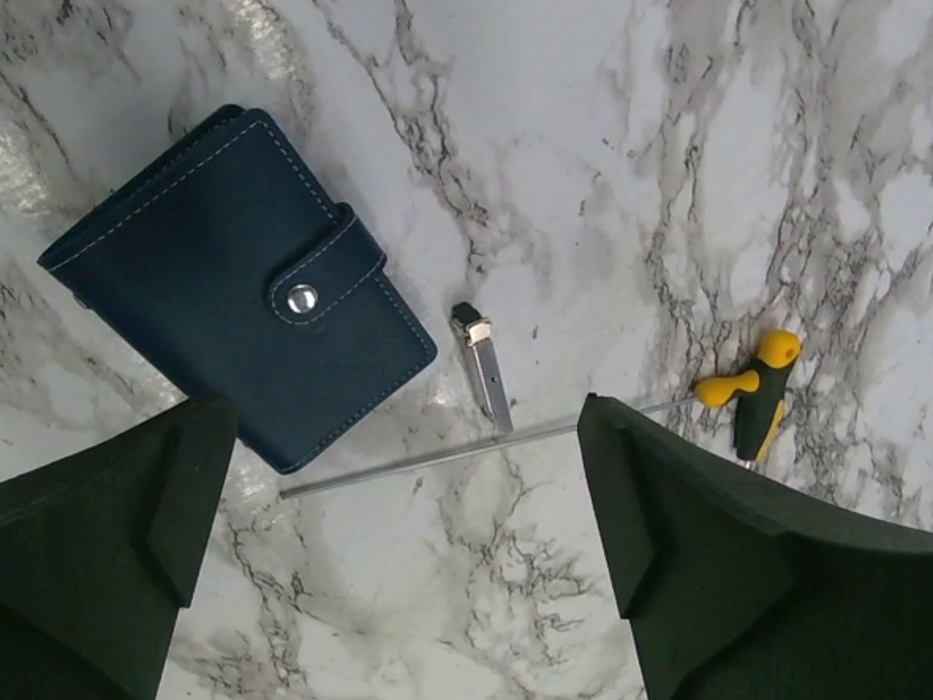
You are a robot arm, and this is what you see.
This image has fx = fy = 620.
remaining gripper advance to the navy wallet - 49 mm
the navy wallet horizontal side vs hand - left
